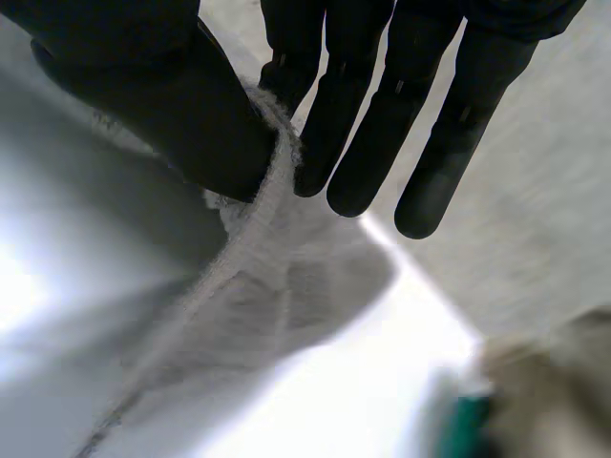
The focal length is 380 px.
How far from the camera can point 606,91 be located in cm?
46.4

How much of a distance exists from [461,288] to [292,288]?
0.358m

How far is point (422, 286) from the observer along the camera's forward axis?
59.1 centimetres

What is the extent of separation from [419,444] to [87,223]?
0.291 metres

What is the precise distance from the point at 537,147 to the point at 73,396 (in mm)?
568

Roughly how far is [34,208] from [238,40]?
0.590m

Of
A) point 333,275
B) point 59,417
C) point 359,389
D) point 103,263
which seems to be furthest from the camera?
point 333,275

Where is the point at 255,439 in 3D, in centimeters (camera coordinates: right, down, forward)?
(-2.5, 11.4, 20.0)

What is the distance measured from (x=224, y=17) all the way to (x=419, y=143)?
1.423ft

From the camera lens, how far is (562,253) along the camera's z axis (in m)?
0.504

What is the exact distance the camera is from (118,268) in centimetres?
21.3

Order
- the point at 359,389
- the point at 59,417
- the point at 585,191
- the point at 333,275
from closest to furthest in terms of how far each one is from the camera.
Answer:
1. the point at 59,417
2. the point at 359,389
3. the point at 333,275
4. the point at 585,191

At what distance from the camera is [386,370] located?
33.8 cm

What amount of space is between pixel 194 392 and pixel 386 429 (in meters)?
0.161

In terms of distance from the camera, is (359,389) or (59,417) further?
(359,389)

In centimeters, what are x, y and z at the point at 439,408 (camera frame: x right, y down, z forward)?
(13.3, 17.7, 36.0)

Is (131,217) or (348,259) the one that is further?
(348,259)

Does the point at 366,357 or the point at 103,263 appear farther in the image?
the point at 366,357

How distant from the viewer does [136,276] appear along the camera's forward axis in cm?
21.8

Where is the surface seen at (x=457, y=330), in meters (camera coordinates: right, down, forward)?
(0.238, 0.160, 0.572)

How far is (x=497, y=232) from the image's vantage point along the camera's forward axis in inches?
21.11

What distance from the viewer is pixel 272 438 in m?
0.208

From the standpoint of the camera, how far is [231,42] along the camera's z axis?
2.265 ft
